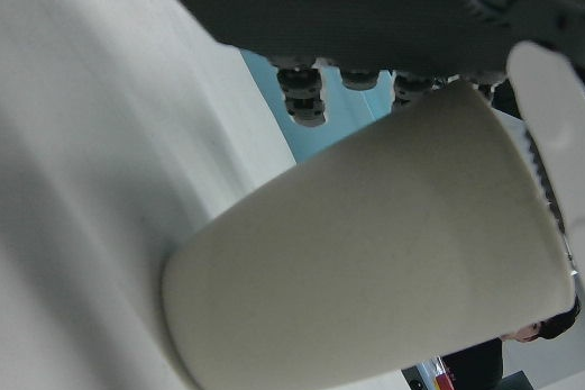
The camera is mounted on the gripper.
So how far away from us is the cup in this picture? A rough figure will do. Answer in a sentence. That's 102 mm.
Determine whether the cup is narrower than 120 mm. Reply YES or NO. YES
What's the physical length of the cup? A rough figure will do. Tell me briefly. Looks like 85 mm.
